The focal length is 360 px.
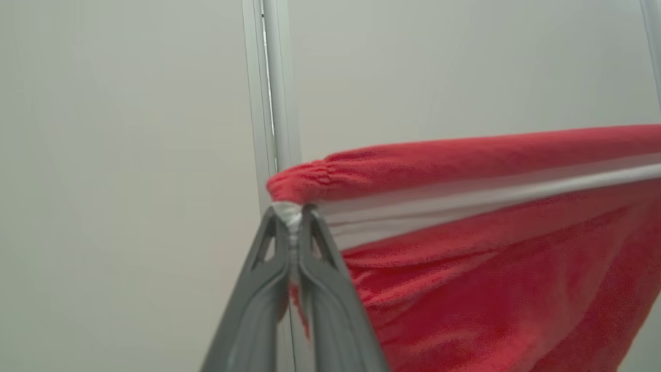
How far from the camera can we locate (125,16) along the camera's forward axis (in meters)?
0.461

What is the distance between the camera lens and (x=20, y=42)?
1.327 feet

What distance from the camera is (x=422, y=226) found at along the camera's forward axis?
149 millimetres

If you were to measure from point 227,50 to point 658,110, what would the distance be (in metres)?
0.989

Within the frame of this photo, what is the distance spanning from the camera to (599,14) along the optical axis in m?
0.824

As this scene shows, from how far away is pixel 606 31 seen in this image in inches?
32.50

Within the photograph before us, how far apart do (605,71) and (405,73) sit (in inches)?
20.15

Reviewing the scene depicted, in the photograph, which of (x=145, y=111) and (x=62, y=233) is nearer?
(x=62, y=233)

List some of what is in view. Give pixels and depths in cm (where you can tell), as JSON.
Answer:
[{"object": "red garment", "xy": [491, 317]}, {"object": "pale wall panel", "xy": [54, 156], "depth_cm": 40.3}]

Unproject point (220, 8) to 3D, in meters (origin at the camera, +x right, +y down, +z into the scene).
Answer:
(-0.162, -0.263, 0.518)

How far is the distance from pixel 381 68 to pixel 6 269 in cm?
58.3

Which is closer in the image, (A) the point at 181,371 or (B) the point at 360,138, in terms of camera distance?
(A) the point at 181,371

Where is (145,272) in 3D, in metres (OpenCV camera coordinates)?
(-0.230, 0.109, 0.428)

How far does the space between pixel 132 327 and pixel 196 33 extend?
405mm

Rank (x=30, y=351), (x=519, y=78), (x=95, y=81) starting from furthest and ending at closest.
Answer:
(x=519, y=78) → (x=95, y=81) → (x=30, y=351)

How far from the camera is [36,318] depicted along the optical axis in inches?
14.53

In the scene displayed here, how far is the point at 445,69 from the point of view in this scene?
2.127 ft

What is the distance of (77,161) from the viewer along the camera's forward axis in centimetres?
41.3
